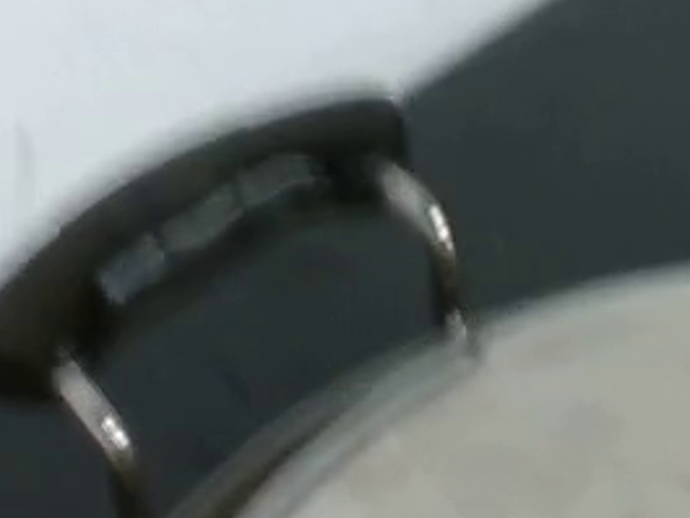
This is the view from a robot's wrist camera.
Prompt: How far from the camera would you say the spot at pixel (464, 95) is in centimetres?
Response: 51.8 cm

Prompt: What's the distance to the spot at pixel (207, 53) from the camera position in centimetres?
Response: 43.6 cm

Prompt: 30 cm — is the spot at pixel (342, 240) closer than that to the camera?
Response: no

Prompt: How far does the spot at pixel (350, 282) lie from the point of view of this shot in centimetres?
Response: 46.3 cm

